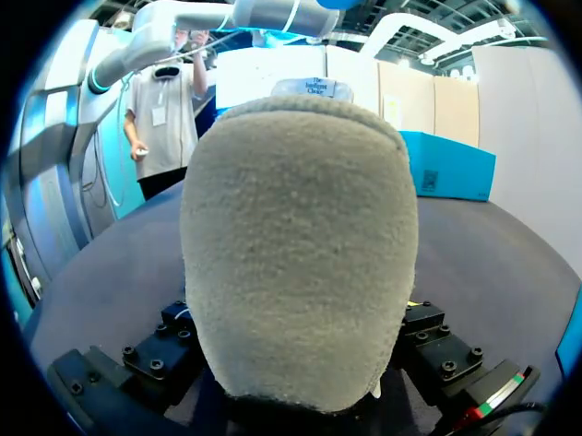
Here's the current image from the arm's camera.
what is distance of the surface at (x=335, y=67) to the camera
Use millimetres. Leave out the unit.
1501
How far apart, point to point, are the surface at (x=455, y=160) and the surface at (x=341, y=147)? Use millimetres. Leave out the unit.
460
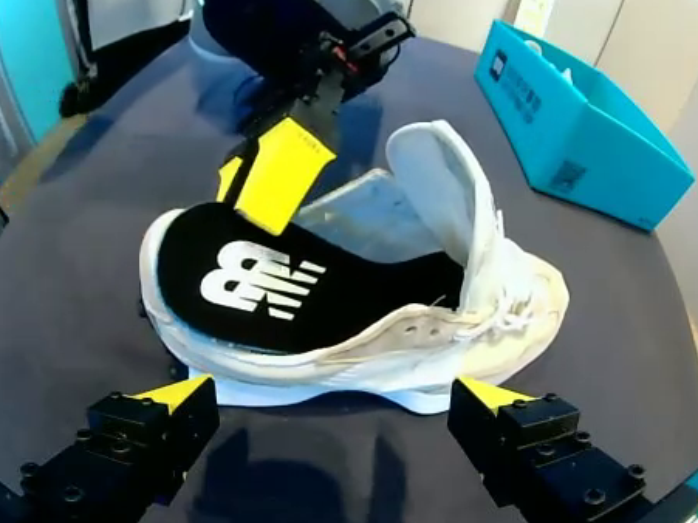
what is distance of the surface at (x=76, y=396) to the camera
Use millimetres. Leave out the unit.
163
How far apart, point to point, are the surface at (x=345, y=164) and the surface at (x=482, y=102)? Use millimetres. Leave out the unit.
333
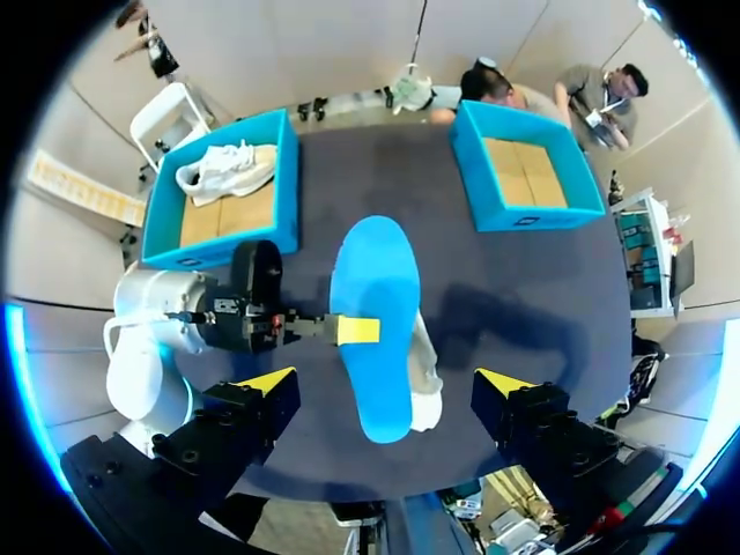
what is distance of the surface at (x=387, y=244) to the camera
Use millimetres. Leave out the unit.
249
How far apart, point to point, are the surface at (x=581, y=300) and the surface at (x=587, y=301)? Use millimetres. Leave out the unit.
37
